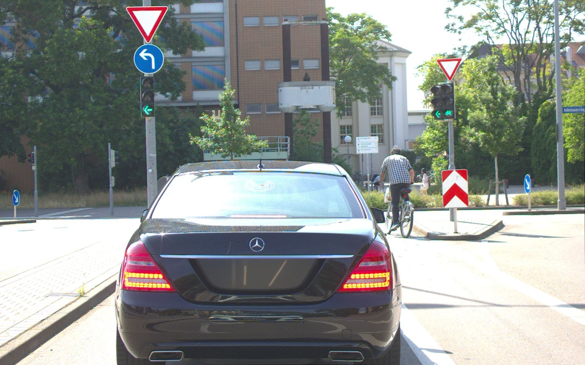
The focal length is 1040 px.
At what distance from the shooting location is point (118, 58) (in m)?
60.9

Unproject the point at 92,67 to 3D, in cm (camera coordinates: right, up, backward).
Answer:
(-1111, 622, -5864)

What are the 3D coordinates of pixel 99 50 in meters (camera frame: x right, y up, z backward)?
(-10.63, 7.09, -58.04)

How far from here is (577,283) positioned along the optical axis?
1339 centimetres

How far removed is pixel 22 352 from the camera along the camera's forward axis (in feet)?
25.6

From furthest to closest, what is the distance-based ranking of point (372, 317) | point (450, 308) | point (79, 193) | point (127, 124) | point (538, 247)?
point (79, 193) > point (127, 124) > point (538, 247) > point (450, 308) > point (372, 317)

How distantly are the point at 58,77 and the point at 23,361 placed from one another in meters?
51.7

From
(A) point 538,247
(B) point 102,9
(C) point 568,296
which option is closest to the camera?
(C) point 568,296

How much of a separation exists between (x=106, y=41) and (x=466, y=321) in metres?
51.3

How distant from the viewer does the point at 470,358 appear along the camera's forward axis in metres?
8.12

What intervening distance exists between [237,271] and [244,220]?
1.46 ft

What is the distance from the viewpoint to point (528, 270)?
14.8m

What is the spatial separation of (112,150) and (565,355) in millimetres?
53528

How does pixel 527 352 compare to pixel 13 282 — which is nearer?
pixel 527 352

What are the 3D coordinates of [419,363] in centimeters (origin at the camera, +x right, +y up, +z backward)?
(98, -140, -795)

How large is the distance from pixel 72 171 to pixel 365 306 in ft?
218

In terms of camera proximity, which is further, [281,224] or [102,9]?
[102,9]

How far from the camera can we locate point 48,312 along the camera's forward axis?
32.2 ft

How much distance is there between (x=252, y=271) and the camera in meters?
6.04

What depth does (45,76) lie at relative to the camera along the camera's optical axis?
58851mm

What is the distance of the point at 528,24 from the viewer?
73.4 m

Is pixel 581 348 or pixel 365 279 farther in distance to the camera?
pixel 581 348

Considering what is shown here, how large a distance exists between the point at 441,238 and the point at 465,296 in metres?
8.57
